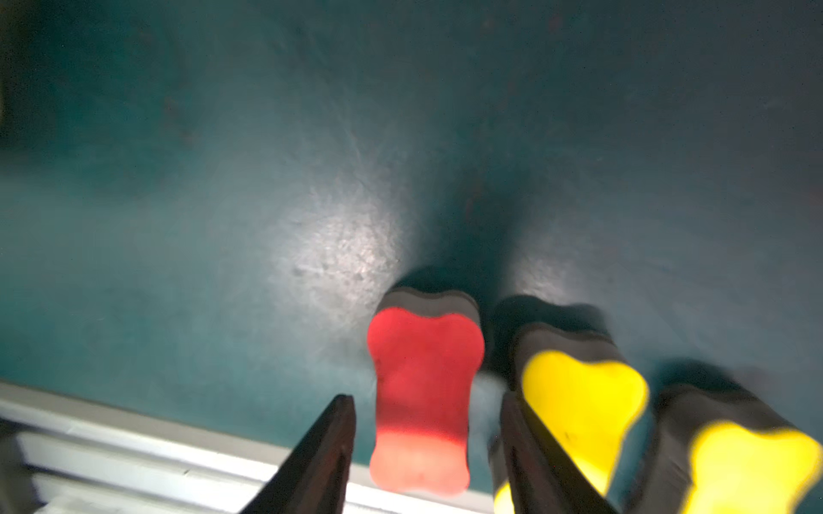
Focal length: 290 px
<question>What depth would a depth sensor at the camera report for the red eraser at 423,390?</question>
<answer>9.7 centimeters</answer>
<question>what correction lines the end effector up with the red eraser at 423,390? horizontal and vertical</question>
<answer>left 0.3 centimeters / up 0.5 centimeters</answer>
